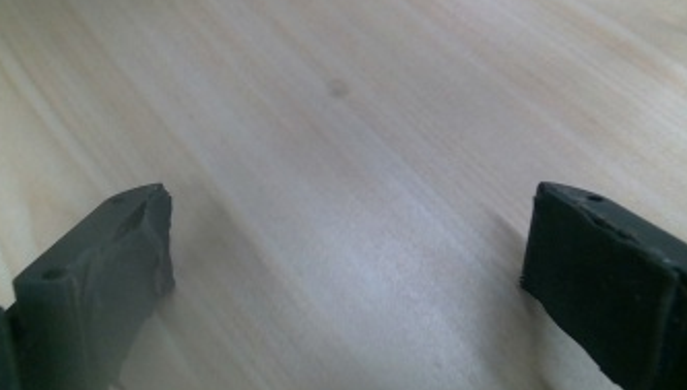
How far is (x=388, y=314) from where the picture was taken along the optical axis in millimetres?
99

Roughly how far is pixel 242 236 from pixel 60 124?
0.06 m

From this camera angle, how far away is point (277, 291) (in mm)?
100

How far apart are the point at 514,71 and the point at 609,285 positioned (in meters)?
0.08

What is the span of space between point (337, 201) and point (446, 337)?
0.04 m

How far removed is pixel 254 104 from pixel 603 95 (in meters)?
0.10

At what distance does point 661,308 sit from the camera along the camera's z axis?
0.07 metres

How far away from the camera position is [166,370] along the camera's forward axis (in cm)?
9.1

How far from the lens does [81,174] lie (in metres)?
0.11

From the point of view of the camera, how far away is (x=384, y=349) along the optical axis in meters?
0.10

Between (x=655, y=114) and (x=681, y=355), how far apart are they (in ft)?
0.28

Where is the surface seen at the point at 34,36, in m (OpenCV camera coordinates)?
(-0.094, -0.048, 0.127)

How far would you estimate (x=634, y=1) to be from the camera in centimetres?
14.4

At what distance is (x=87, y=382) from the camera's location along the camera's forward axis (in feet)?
0.20

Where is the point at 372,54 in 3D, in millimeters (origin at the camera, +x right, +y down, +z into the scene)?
(8, -41, 130)

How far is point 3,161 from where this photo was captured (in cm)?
10.9

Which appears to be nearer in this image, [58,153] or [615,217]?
[615,217]

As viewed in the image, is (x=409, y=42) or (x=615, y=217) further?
(x=409, y=42)

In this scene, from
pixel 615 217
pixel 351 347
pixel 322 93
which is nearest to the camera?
pixel 615 217

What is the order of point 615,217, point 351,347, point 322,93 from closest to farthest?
1. point 615,217
2. point 351,347
3. point 322,93

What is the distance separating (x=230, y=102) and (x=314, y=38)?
0.03m

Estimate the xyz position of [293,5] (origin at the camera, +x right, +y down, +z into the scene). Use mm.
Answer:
(-16, -59, 137)

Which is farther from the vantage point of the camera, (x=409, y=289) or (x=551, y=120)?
(x=551, y=120)
